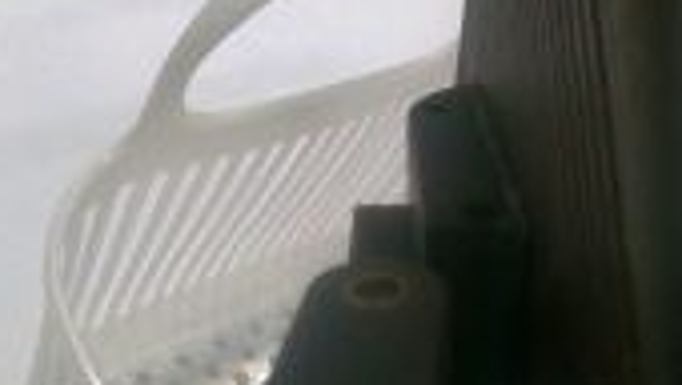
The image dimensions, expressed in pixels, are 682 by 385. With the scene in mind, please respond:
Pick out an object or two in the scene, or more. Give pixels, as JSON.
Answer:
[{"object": "clear basket", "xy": [190, 218]}]

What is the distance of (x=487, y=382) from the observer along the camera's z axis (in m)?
0.09

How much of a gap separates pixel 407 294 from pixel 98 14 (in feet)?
0.77

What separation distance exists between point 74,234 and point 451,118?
0.245 ft

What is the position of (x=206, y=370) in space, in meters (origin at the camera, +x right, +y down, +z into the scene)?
(-0.035, 0.048, 0.235)

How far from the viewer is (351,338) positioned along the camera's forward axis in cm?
7.6

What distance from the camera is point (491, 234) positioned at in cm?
8.8

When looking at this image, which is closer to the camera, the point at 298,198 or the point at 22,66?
the point at 298,198

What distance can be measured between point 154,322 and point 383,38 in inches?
6.15

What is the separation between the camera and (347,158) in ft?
0.72

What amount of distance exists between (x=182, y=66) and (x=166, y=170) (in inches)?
1.25

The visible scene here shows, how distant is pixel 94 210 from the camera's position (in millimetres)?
161

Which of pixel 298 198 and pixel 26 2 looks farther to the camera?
pixel 26 2

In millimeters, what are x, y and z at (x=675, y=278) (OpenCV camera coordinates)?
(24, 6, 61)

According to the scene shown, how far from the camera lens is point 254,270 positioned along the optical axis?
0.25m

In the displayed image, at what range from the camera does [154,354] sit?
0.764 feet

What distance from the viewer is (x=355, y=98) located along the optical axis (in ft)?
0.61
